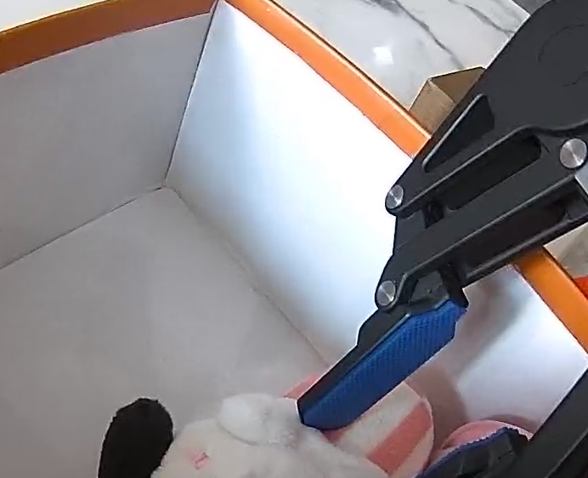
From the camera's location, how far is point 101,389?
25.3 centimetres

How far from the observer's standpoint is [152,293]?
0.949 feet

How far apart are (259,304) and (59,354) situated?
98mm

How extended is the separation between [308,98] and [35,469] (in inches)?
7.21

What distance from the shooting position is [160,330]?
10.97 inches

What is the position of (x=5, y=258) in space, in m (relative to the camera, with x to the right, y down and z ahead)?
(-0.130, 0.005, 0.269)

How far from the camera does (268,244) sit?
0.299 m

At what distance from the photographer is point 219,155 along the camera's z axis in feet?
0.988

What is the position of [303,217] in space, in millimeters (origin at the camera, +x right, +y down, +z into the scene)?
(4, -10, 279)

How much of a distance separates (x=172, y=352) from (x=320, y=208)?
0.294ft

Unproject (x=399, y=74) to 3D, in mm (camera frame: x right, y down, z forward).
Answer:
(83, -132, 490)

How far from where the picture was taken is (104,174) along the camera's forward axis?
0.291m

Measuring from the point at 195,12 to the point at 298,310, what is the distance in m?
0.145

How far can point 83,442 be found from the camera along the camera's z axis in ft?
0.776

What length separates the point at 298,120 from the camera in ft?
0.864

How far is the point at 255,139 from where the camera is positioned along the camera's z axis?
0.282 m
